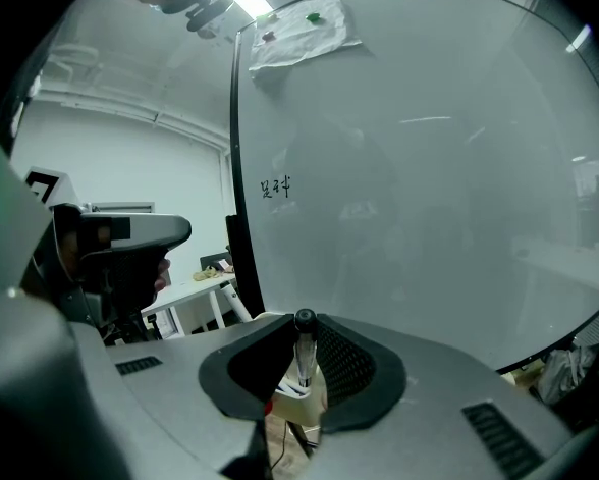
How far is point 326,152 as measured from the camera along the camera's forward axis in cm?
17.3

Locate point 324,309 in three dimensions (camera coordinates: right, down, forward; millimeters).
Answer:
(34, 96, 199)

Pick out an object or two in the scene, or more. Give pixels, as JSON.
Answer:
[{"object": "small pale open-topped marker tray", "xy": [297, 404]}]

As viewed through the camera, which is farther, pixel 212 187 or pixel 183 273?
pixel 212 187

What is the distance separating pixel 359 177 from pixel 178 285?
2.084 metres

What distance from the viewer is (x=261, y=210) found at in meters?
0.221

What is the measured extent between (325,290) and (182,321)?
7.609 feet

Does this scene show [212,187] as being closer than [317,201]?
No

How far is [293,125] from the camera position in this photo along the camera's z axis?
185mm

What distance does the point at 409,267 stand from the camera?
15.0 centimetres

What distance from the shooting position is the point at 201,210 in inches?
83.09

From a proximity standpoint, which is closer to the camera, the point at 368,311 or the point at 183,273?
the point at 368,311

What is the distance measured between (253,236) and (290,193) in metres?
0.090

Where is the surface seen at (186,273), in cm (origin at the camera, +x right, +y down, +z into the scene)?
(-152.4, 44.6, 179.4)

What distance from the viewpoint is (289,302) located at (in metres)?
0.221

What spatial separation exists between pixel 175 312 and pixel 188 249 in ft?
2.812

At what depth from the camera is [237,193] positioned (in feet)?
0.772

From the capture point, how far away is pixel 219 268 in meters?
2.013
